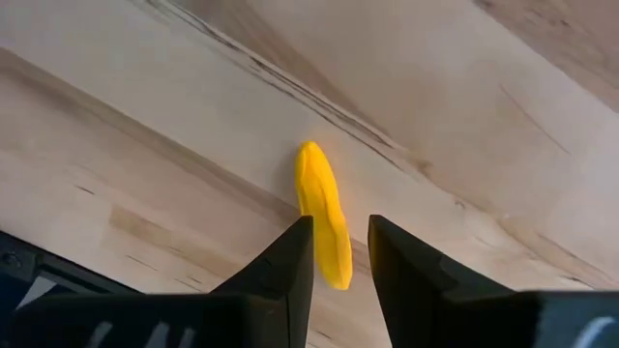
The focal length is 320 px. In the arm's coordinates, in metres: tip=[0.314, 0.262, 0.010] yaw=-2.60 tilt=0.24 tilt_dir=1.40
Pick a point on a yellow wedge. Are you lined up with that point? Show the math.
Yellow wedge: pixel (322, 210)
Going straight down, the gripper lands at: (349, 203)
Error right in the picture ≈ -0.009 m
Error up in the picture ≈ 0.001 m
Picture right, in the arm's axes = (cos(yaw), sin(yaw)) = (cos(-2.60), sin(-2.60)) = (-0.857, -0.516)
Picture up, in the arm's axes = (-sin(yaw), cos(yaw)) = (0.516, -0.857)
Move = error right × picture right + error up × picture up = -0.009 × (-0.857, -0.516) + 0.001 × (0.516, -0.857) = (0.008, 0.004) m
New position = tip + move = (0.314, 0.262) + (0.008, 0.004) = (0.322, 0.266) m
Length of the move = √(0.008² + 0.004²) = 0.009 m
Lined up (within 0.02 m)? 0.009 < 0.02, so yes
